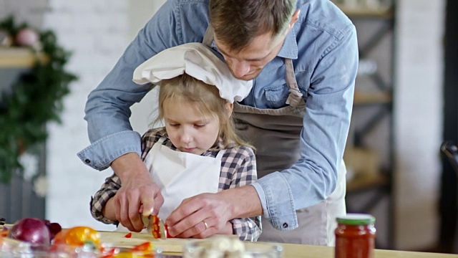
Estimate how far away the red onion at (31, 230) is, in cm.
200.9
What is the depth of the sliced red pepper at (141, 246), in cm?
192.5
